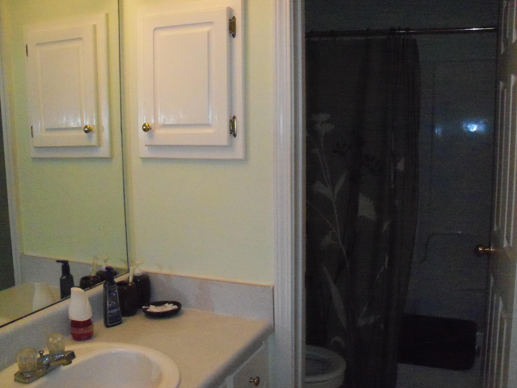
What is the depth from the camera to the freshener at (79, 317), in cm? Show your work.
Edge pixels: (77, 287), (82, 340)
Real span parallel to the image plane ~ 15.8 cm
Span in the image = sqrt((82 - 77)**2 + (340 - 287)**2) = 53 px
Focal length ~ 520 px
Depth = focal length * real span / span in the image = 520 * 15.8 / 53 = 155.0 cm
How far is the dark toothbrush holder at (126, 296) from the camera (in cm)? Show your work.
Edge pixels: (125, 280), (130, 315)
Real span parallel to the image plane ~ 12.2 cm
Span in the image = sqrt((130 - 125)**2 + (315 - 280)**2) = 35 px
Depth = focal length * real span / span in the image = 520 * 12.2 / 35 = 181.3 cm
